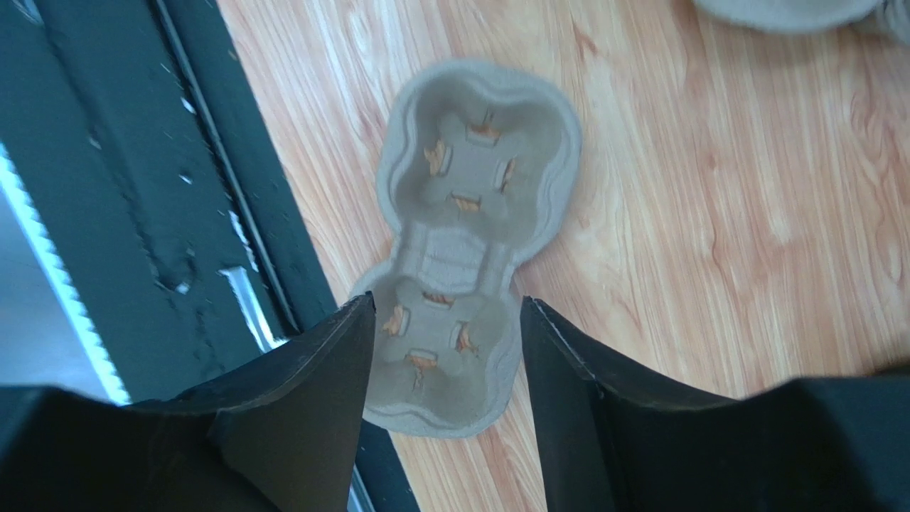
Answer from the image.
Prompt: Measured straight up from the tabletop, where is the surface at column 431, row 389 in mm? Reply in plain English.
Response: Its height is 16 mm.

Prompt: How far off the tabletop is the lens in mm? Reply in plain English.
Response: The camera is at 295 mm.

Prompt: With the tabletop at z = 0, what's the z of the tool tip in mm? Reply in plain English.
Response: The drop is 151 mm.

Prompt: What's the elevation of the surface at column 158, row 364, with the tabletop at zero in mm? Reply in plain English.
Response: It's 0 mm up.

